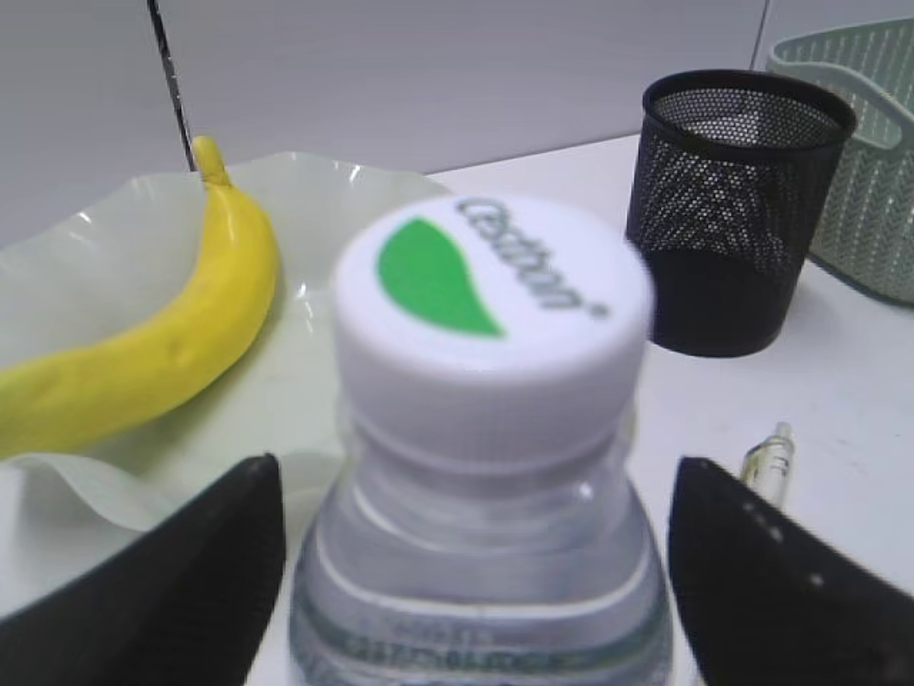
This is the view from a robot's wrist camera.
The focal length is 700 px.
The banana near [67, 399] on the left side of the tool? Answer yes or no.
Yes.
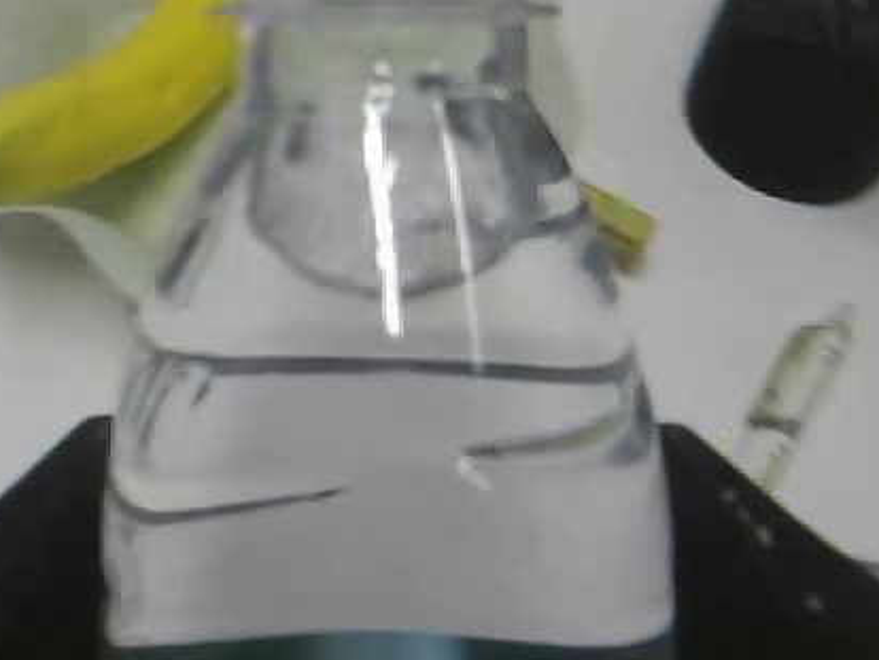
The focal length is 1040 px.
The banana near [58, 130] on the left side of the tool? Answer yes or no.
Yes.
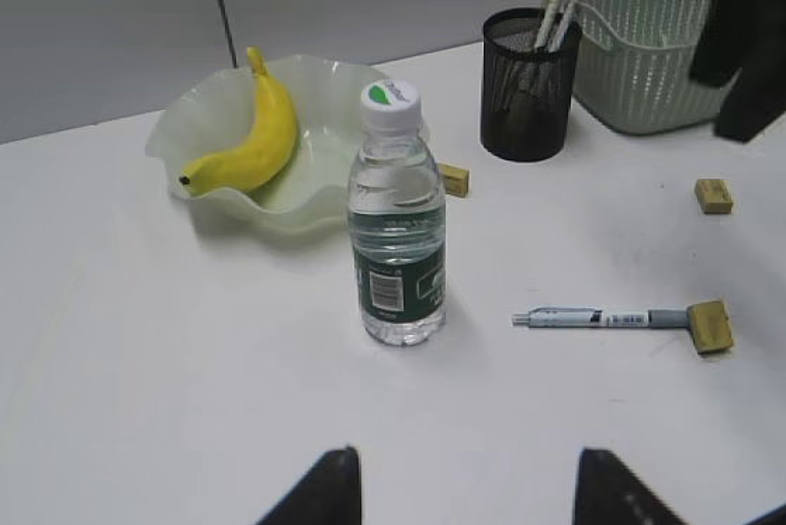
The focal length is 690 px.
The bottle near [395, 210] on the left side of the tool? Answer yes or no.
Yes.
